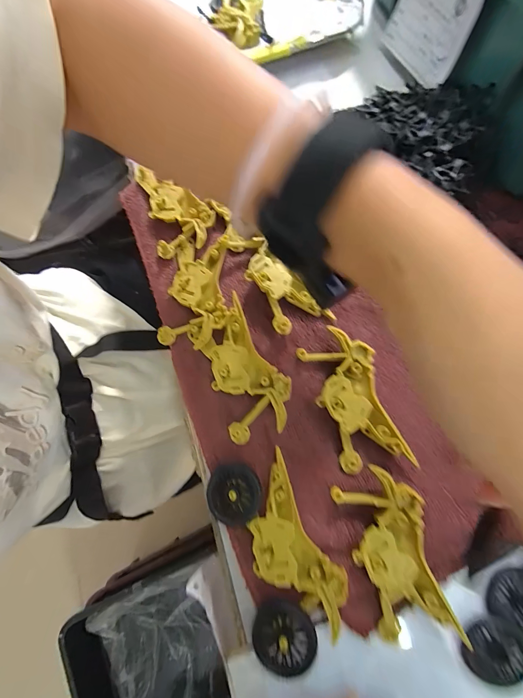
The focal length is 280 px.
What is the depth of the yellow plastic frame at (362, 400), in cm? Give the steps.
Edge pixels: (297, 349), (418, 466)
Actual size ≈ 12.3 cm
Apparent size = √((418 − 297)² + (466 − 349)²) = 168 px
Depth = focal length × actual size ÷ apparent size = 280 × 12.3 ÷ 168 = 20.5 cm
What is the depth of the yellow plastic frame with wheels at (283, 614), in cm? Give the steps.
Edge pixels: (235, 462), (302, 675)
Actual size ≈ 14.1 cm
Apparent size = √((302 − 235)² + (675 − 462)²) = 223 px
Depth = focal length × actual size ÷ apparent size = 280 × 14.1 ÷ 223 = 17.7 cm
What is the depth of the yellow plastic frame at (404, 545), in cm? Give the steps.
Edge pixels: (332, 488), (470, 647)
Actual size ≈ 13.3 cm
Apparent size = √((470 − 332)² + (647 − 488)²) = 211 px
Depth = focal length × actual size ÷ apparent size = 280 × 13.3 ÷ 211 = 17.6 cm
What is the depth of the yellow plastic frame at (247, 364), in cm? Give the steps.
Edge pixels: (232, 295), (281, 432)
Actual size ≈ 10.9 cm
Apparent size = √((281 − 232)² + (432 − 295)²) = 145 px
Depth = focal length × actual size ÷ apparent size = 280 × 10.9 ÷ 145 = 21.0 cm
